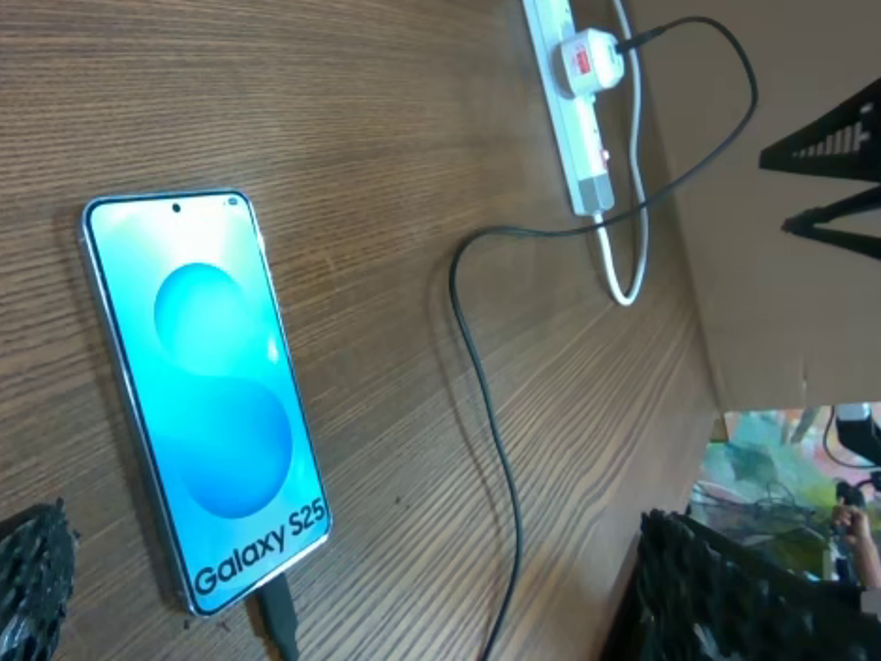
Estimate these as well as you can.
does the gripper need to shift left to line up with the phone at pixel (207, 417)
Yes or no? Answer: Yes.
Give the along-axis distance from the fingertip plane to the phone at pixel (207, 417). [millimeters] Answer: 109
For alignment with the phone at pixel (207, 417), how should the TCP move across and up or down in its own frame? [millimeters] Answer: left by 56, down by 53
